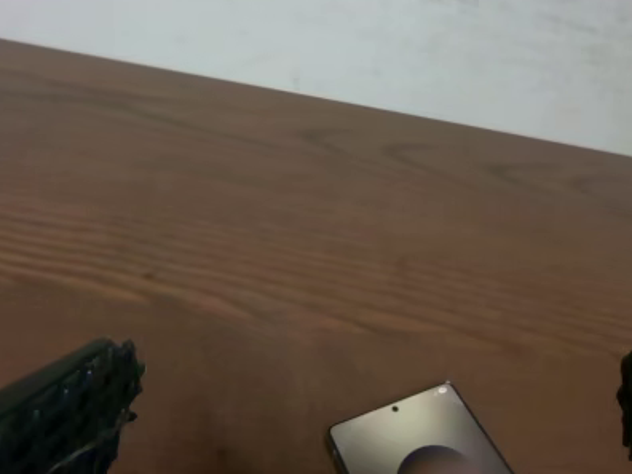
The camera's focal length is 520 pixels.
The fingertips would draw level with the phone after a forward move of 0.109 m.
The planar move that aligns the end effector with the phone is 0.021 m to the right and 0.157 m down.
